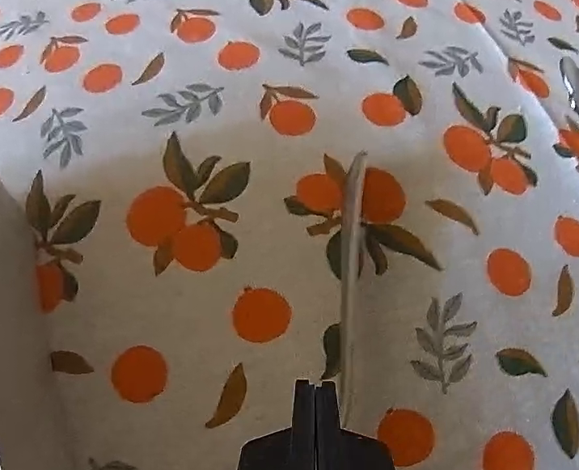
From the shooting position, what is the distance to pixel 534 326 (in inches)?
7.00

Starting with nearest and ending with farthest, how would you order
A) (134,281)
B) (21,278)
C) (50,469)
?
(50,469) < (21,278) < (134,281)

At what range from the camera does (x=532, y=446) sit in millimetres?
155

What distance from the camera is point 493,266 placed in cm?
19.0

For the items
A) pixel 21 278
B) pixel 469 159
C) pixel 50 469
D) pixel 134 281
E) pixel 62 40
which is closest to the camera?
pixel 50 469

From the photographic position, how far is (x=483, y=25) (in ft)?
0.87

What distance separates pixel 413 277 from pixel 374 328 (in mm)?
26

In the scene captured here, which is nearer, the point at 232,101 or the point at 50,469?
the point at 50,469

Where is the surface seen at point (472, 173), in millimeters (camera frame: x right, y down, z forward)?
(81, -28, 211)

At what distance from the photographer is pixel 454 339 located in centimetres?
17.5

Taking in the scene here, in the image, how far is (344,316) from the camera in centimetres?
17.8

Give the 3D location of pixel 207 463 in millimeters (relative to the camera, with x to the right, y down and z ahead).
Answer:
(-28, 76, 152)

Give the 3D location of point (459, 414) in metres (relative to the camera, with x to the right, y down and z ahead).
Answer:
(0.060, 0.063, 0.162)

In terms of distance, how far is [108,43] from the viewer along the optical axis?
0.810ft

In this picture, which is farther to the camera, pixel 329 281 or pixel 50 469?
pixel 329 281

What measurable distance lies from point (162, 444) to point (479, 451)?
0.11 m

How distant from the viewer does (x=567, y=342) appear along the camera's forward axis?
0.573ft

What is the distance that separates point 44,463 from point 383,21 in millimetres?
264

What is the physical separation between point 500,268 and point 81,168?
0.18 metres

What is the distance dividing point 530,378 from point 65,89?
9.92 inches

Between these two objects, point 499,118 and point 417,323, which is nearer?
point 417,323

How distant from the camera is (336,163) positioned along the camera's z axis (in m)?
0.21

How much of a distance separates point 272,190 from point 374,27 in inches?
4.80
